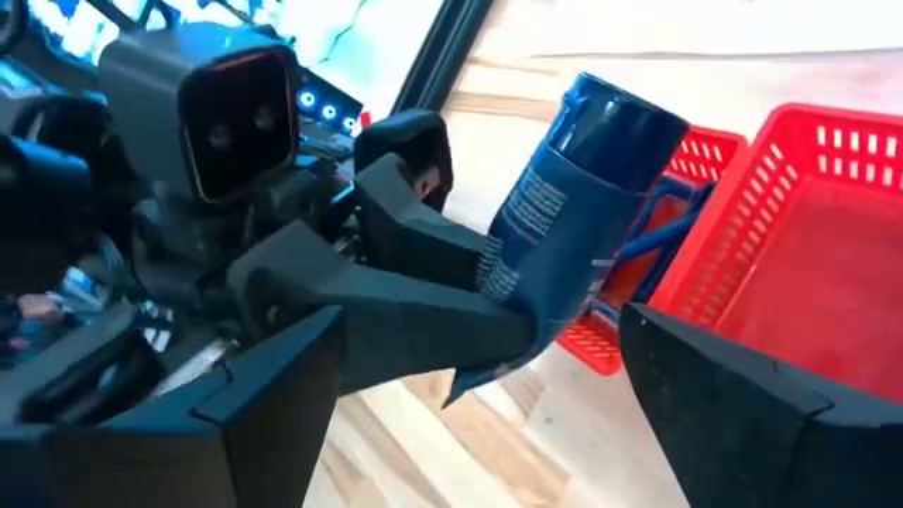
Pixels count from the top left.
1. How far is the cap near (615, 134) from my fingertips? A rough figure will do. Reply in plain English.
approx 5 centimeters
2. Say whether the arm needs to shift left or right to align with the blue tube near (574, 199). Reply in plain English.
Right for the blue tube near (574, 199).
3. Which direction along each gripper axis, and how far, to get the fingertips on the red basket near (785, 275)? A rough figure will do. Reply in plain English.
You'd move 18 centimeters to the right, 5 centimeters down and 14 centimeters forward.
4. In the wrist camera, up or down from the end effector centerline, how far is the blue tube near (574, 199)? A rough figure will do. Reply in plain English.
3 centimeters up.
